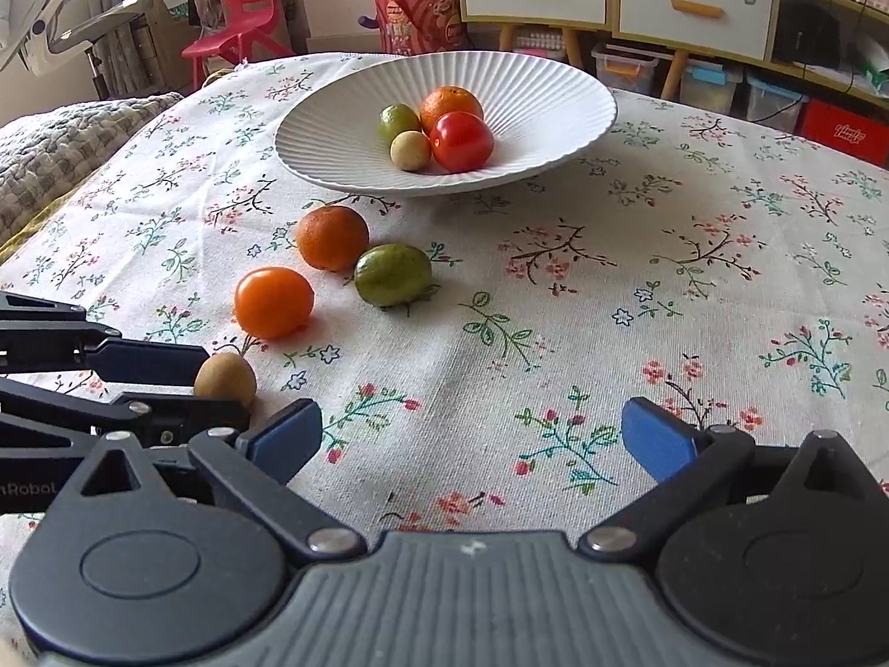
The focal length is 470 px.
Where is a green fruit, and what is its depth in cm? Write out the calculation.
Location: (392, 275)
Edges: (354, 282), (431, 265)
Apparent size = √((431 - 354)² + (282 - 265)²) = 79 px
Actual size ≈ 3.4 cm
Distance = focal length × actual size / apparent size = 470 × 3.4 / 79 = 20.2 cm
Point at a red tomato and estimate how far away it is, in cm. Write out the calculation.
Location: (462, 140)
Edges: (432, 147), (491, 135)
Apparent size = √((491 - 432)² + (147 - 135)²) = 60 px
Actual size ≈ 3.5 cm
Distance = focal length × actual size / apparent size = 470 × 3.5 / 60 = 27.4 cm
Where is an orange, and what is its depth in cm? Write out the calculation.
Location: (332, 235)
Edges: (332, 206), (332, 271)
Apparent size = 271 - 206 = 65 px
Actual size ≈ 3.2 cm
Distance = focal length × actual size / apparent size = 470 × 3.2 / 65 = 23.1 cm
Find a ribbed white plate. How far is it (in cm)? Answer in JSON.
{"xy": [543, 108], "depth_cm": 30.2}
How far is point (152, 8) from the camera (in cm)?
142.5
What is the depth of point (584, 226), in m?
0.250
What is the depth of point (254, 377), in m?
0.177
